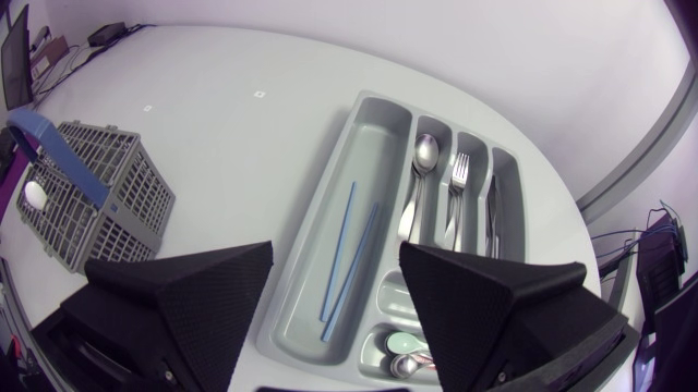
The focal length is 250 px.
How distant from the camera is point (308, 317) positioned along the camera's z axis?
0.740 ft

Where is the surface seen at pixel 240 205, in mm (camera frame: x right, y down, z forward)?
(-121, 27, 287)

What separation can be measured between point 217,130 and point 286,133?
111 millimetres

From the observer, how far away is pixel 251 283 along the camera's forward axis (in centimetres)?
8.5

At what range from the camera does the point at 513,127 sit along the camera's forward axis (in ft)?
1.581

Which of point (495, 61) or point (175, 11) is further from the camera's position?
point (175, 11)

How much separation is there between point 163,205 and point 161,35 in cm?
70.0

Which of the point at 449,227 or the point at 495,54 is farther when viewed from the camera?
the point at 495,54

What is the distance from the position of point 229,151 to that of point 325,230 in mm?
178

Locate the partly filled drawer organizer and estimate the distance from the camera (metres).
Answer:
[365, 137], 0.374 metres

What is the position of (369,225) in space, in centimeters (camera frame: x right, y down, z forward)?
(3.6, 5.1, 29.2)

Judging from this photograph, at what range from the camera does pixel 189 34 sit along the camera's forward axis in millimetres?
542

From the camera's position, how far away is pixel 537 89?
1.457ft

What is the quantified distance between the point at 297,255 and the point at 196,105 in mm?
336

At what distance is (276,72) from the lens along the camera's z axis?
44.9 centimetres

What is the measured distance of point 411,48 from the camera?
0.512 meters

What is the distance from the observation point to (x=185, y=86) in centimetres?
40.1

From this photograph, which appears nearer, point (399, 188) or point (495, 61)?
point (399, 188)
